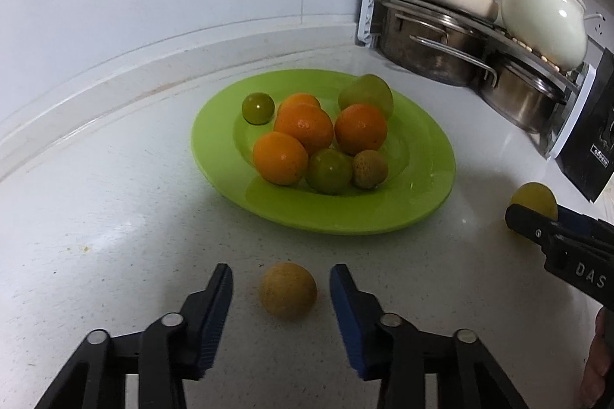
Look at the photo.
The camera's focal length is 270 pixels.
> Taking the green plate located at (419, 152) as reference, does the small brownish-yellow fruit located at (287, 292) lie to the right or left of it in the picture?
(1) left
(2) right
1
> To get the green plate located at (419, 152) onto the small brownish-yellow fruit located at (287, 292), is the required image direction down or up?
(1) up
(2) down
2
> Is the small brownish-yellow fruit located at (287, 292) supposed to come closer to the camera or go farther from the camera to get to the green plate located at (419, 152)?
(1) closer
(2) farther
2
